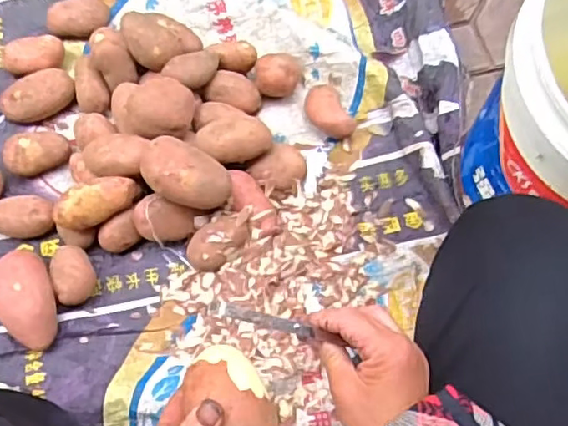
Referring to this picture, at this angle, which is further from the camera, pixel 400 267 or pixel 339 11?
pixel 339 11

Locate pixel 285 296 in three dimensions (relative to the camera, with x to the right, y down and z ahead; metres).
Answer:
(0.002, 0.120, 0.841)

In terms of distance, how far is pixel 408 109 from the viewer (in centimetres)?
91.8

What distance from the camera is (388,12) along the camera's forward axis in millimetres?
1011

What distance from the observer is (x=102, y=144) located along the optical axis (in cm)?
81.8

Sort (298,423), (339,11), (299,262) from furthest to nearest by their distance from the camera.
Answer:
(339,11), (299,262), (298,423)

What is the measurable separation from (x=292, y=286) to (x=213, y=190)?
0.18 meters

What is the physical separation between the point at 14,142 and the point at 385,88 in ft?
1.84

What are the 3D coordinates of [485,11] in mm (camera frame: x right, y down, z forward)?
(349, -348, 1042)

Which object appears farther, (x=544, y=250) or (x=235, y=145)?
(x=235, y=145)

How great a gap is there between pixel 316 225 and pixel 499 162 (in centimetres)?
28.6

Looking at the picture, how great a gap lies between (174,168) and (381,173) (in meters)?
0.32

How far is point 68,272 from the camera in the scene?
2.648ft

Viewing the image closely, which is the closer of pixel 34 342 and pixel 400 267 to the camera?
pixel 34 342

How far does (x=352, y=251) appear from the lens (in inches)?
34.29

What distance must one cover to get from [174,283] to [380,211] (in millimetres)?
325

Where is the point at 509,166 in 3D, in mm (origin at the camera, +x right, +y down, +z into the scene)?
(257, -52, 677)

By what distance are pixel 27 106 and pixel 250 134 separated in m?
0.35

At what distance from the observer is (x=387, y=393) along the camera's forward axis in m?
0.41

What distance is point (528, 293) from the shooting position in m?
0.46

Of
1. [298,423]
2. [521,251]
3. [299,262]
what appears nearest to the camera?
[521,251]

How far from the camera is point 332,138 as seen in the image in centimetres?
94.6

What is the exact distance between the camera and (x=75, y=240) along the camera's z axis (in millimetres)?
842
